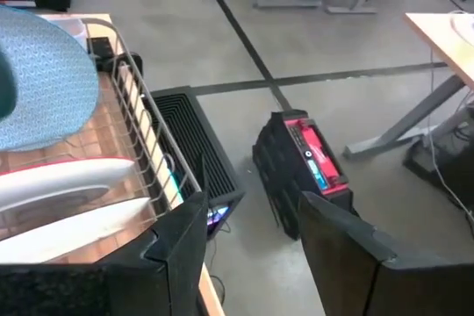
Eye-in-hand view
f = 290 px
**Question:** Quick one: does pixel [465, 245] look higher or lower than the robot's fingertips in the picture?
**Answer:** lower

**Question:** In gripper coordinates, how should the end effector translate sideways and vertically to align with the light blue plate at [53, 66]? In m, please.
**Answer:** 0.267 m to the left; 0.032 m up

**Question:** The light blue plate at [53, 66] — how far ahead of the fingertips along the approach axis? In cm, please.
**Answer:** 32.0 cm

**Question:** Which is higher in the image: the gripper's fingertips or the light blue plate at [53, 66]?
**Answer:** the light blue plate at [53, 66]

